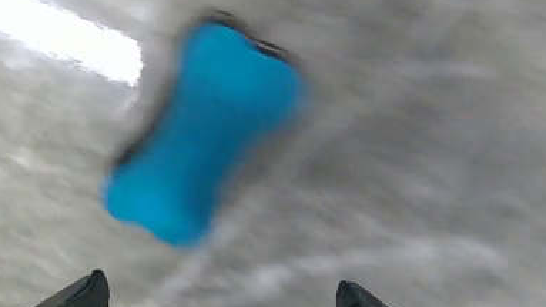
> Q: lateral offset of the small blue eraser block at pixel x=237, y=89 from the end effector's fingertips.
4mm right
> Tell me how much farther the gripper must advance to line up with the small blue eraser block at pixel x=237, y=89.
About 53mm
